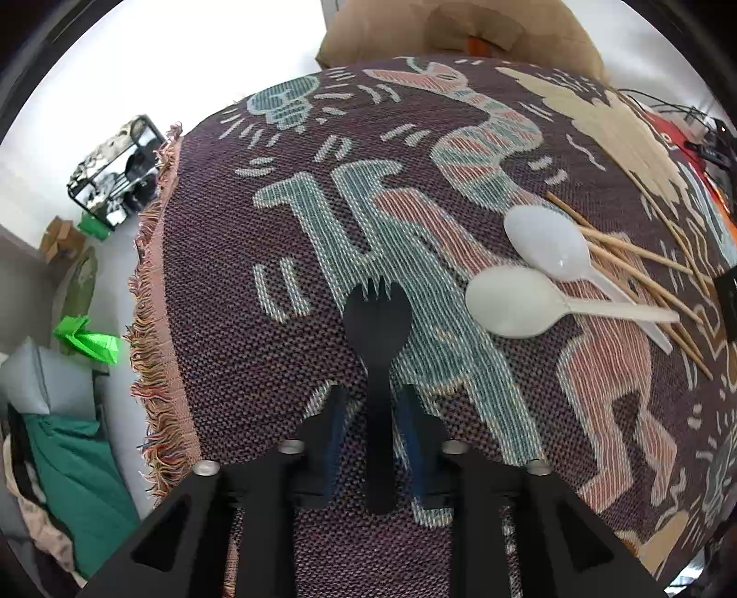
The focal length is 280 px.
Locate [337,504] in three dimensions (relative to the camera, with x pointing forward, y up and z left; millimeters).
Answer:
(112, -87, 16)

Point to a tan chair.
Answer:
[460,32]

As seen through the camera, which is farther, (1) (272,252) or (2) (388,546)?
(1) (272,252)

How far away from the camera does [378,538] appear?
106mm

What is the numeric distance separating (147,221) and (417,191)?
21.2 cm

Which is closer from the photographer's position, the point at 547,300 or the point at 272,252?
the point at 547,300

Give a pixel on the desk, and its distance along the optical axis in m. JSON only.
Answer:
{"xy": [529, 436], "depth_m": 0.114}

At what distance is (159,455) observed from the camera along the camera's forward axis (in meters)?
0.118

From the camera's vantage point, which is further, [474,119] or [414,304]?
[474,119]

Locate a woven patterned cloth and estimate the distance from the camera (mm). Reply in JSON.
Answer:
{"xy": [258, 349], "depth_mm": 135}

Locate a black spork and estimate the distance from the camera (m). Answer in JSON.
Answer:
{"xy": [378, 349], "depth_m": 0.125}

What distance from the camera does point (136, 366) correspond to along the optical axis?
136mm

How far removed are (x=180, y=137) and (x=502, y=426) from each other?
0.373 metres

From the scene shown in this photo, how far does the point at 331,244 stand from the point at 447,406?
10.2cm

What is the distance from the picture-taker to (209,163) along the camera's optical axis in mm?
184

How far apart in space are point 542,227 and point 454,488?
0.418ft

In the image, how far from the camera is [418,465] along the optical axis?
0.075 metres

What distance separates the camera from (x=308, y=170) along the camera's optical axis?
0.553 ft

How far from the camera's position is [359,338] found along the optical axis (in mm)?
127

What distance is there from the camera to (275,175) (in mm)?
170

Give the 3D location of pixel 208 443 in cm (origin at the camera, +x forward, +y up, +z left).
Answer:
(12.4, -6.6, 8.7)
